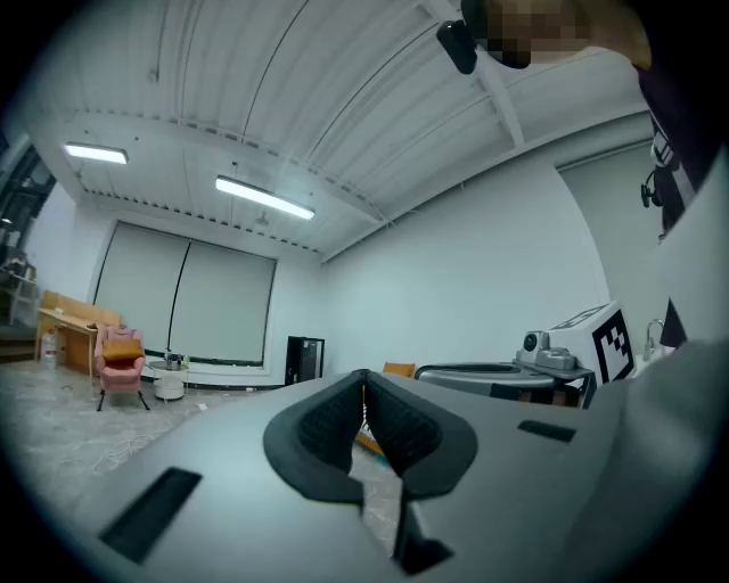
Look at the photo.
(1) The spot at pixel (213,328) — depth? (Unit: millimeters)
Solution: ~2579 millimeters
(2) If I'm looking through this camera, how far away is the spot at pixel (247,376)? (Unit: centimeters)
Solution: ~262.1 centimeters
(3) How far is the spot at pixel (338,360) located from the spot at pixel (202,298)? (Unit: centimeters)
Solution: ~281.6 centimeters
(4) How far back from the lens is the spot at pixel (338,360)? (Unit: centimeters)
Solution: ~293.9 centimeters
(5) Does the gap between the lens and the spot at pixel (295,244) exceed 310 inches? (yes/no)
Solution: no
